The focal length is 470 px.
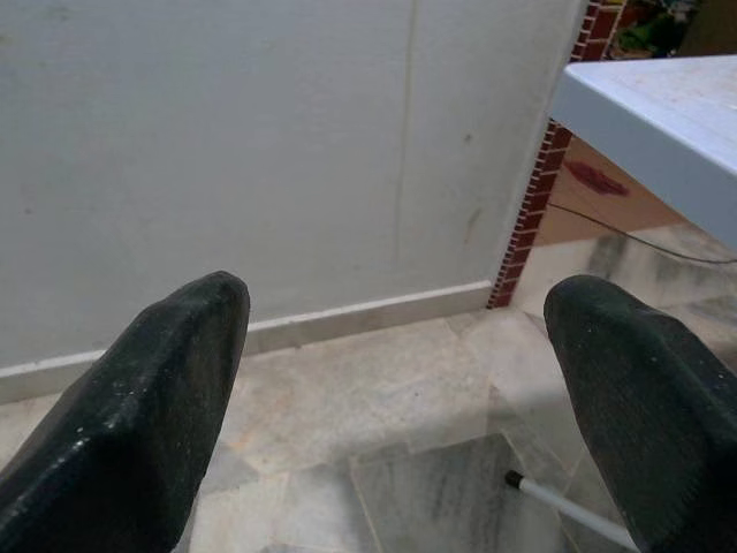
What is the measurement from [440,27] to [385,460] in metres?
0.783

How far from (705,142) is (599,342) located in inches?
12.88

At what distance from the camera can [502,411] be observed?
0.998m

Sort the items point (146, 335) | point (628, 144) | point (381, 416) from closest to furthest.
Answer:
point (146, 335)
point (628, 144)
point (381, 416)

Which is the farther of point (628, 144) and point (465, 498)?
point (465, 498)

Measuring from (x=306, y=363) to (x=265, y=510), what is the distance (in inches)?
12.76

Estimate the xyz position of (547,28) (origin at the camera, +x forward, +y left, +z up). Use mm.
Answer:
(798, -310, 419)

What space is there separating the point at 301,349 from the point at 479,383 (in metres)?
0.416

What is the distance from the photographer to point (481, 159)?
926 mm

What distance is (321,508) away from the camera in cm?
84.0

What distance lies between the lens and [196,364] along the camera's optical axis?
72 mm

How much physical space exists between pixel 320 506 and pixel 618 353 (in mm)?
881

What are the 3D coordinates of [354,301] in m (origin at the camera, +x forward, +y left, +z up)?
(1.078, 0.031, -0.069)

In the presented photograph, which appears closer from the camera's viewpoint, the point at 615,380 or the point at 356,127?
the point at 615,380

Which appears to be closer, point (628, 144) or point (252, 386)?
point (628, 144)

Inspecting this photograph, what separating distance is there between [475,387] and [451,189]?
44.0 centimetres

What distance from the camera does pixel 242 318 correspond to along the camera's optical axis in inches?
4.00

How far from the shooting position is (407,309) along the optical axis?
3.718 ft

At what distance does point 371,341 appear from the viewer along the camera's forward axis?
3.682 feet

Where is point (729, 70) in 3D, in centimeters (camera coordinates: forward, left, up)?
(44.1, -34.4, 19.1)

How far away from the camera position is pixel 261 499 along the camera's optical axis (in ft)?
2.774

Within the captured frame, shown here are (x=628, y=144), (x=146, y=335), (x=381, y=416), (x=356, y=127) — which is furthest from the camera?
(x=381, y=416)

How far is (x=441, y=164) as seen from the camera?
0.904 m
